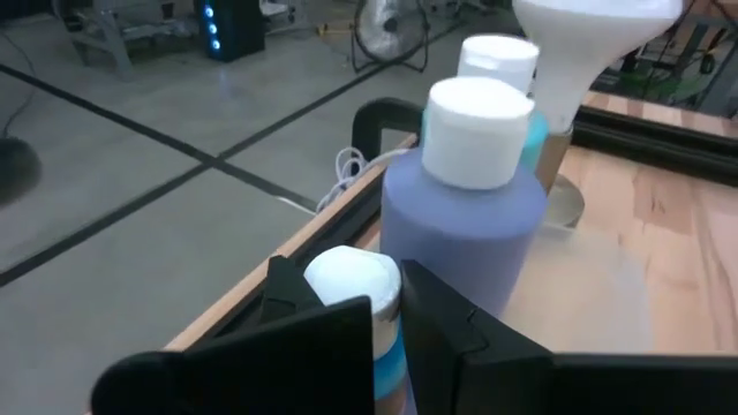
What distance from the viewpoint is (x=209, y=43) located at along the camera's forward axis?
2955mm

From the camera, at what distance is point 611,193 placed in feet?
1.129

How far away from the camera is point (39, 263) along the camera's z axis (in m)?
1.353

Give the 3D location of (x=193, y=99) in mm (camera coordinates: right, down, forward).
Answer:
(-1183, -737, 2462)

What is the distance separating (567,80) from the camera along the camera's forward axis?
0.787 feet

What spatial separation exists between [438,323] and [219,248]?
4.868 feet

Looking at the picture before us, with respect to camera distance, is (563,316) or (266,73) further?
(266,73)

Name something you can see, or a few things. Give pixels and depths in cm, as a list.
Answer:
- small blue bottle [385, 318]: 9.6 cm

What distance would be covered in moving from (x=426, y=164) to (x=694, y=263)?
28.9cm

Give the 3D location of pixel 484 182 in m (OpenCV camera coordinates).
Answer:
(0.030, -0.007, 0.098)

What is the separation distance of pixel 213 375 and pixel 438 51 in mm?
3566

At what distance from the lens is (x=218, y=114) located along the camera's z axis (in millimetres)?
2309

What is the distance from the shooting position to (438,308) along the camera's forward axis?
79 millimetres

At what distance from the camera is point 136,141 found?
2036 millimetres

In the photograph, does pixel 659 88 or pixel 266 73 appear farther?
pixel 266 73

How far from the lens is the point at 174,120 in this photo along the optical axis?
222.6cm

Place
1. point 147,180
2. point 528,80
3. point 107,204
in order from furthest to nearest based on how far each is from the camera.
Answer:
point 147,180
point 107,204
point 528,80

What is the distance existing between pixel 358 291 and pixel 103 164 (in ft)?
7.322
